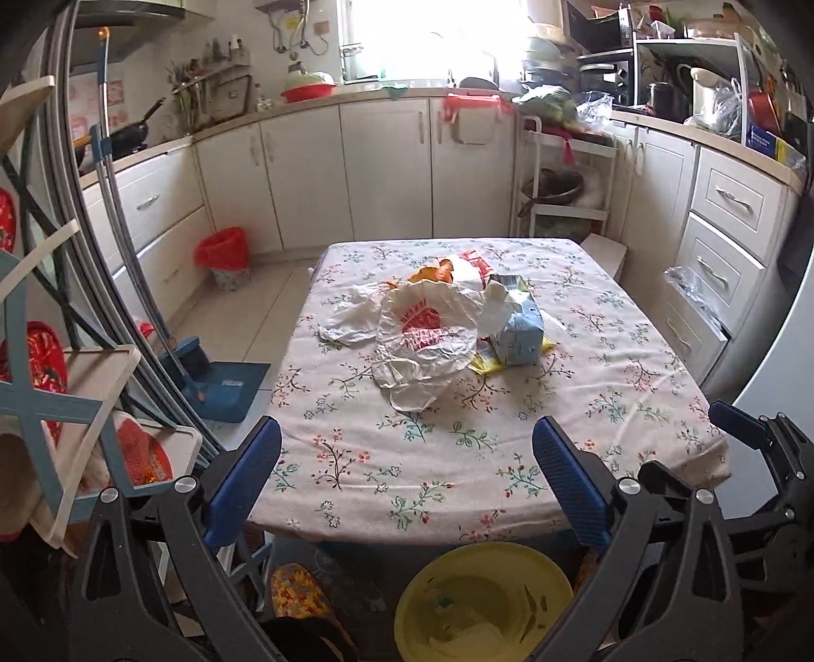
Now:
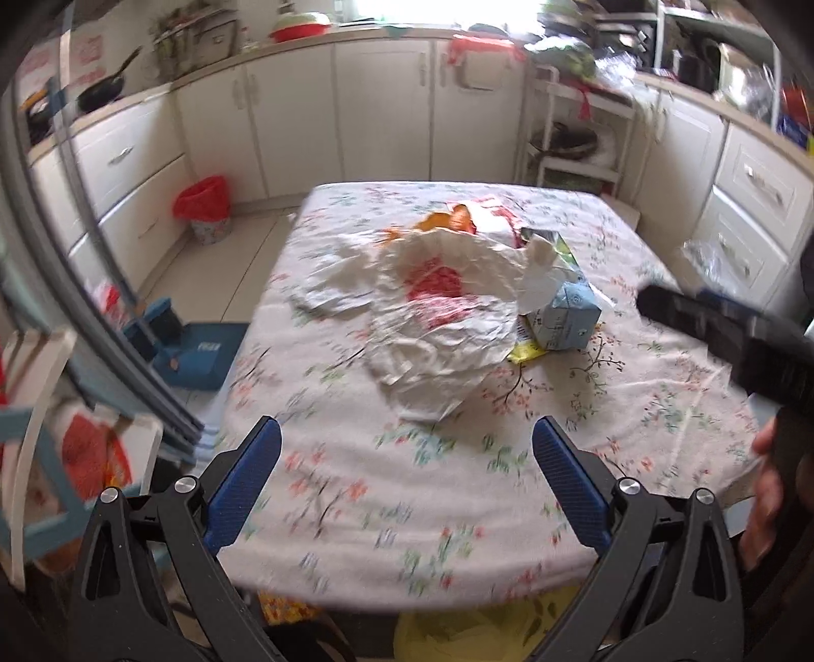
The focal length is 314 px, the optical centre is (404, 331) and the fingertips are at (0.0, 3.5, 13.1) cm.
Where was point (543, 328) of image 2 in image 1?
[501, 347]
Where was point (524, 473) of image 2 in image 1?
[483, 447]
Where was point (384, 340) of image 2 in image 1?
[385, 360]
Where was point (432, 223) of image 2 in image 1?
[421, 276]
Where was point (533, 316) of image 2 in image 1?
[494, 340]
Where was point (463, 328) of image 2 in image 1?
[437, 348]
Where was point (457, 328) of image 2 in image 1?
[434, 348]
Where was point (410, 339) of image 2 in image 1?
[402, 358]
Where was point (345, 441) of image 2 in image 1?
[355, 426]
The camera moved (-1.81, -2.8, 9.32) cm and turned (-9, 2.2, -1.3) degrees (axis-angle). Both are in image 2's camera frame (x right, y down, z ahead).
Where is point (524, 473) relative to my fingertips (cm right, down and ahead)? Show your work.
Same point in image 1: (483, 447)
Lens distortion: too large to triangulate
Depth by eye ~ 16.9 cm
Right of the camera ~ 7.4 cm
Down from the camera ~ 8.7 cm
From the fingertips = (right, down, depth) - fingertips = (7.4, 8.7, 16.9) - (0.0, 3.5, 13.1) = (7.4, 5.2, 3.8) cm
Is that point where the fingertips would close? no
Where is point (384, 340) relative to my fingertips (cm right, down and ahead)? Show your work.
Same point in image 1: (385, 360)
Lens distortion: small
With the camera's turn undone = (385, 360) rotated by (9, -2.2, 1.3) degrees = (373, 310)
Parallax in y = 310 - 340 = -30 px
Pixels from centre = 310 - 331 = -21 px
Depth = (focal length * move down - pixels from centre * move ahead) / parallax = (314 * (-2.8) - (-21) * 9.32) / (-30) = (-879.2 - (-195.72)) / (-30) = -683.48 / (-30) = 22.8 cm
Right of the camera = (x - centre x) * depth / focal length = (384 - 404) * 22.8 / 314 = -1.5 cm
Down from the camera = (y - centre y) * depth / focal length = (340 - 331) * 22.8 / 314 = 0.7 cm
From the fingertips = (right, down, depth) - fingertips = (-1.5, 0.7, 22.8) - (0.0, 3.5, 13.1) = (-1.5, -2.8, 9.7) cm
Is that point where the fingertips would close? no
